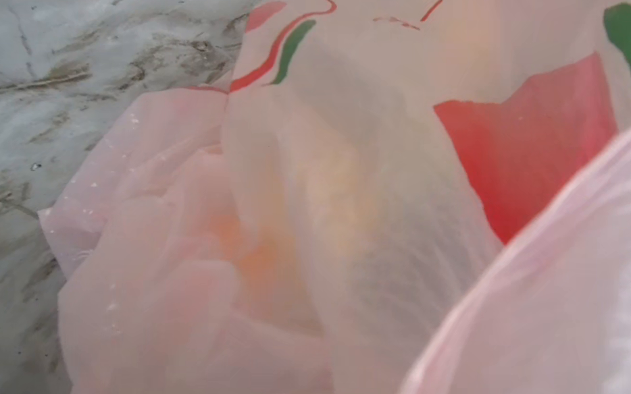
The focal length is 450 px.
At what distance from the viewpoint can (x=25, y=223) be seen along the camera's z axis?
251 millimetres

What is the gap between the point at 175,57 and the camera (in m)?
0.293

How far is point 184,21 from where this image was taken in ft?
0.988

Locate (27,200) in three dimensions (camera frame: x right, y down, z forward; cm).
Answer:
(-13.3, 0.1, 25.5)

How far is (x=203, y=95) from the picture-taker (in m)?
0.261

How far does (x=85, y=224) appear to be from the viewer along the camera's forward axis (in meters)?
0.237

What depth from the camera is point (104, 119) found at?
0.274m

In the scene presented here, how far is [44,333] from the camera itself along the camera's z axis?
23.7cm

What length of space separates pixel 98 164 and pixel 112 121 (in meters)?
0.034

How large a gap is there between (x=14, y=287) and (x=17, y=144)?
0.067m

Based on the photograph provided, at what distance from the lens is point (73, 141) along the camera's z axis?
26.7 centimetres

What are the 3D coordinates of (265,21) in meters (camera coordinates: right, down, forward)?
(-0.023, -0.084, 0.243)

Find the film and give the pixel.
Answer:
(408, 182)
